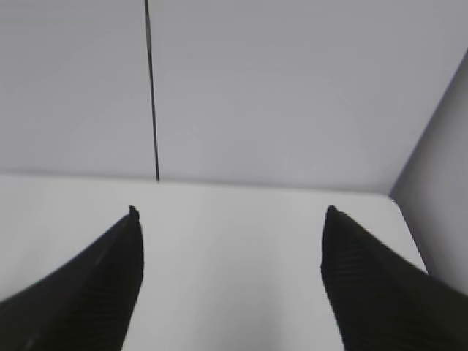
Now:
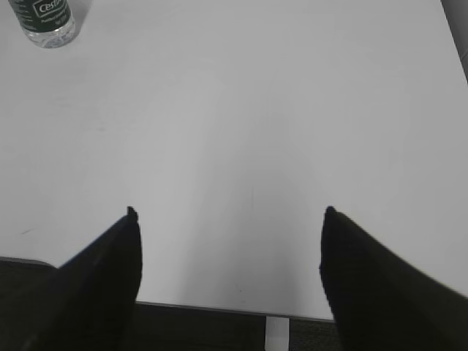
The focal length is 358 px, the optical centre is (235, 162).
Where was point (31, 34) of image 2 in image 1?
out of view
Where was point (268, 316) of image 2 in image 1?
out of view
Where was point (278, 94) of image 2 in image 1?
out of view
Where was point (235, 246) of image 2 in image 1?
out of view
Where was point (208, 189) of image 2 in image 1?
out of view
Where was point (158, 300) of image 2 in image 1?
out of view
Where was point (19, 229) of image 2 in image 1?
out of view
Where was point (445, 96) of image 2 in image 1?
out of view
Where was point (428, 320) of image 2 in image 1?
on the gripper
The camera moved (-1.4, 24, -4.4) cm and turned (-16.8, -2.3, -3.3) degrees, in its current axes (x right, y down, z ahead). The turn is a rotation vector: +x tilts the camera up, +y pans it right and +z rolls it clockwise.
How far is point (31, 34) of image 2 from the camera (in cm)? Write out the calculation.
Match in image 1: out of view, so can't triangulate
Depth: about 39.7 cm
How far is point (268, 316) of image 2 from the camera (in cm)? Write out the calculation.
Match in image 1: out of view, so can't triangulate
Depth: about 31.3 cm
